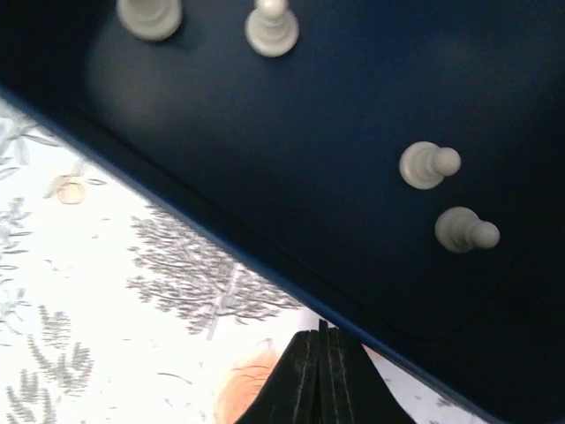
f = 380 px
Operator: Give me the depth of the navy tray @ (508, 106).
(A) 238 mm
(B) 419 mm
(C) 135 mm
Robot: (C) 135 mm
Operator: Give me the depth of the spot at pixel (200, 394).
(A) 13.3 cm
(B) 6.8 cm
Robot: (A) 13.3 cm
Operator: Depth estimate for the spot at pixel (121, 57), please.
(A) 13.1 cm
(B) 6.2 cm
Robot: (A) 13.1 cm
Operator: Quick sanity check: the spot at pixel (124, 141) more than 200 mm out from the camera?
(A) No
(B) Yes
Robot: (A) No
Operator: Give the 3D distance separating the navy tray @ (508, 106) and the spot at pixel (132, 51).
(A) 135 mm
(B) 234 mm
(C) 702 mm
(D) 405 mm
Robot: (A) 135 mm
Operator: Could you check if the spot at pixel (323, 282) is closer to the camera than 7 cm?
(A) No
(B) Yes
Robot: (A) No
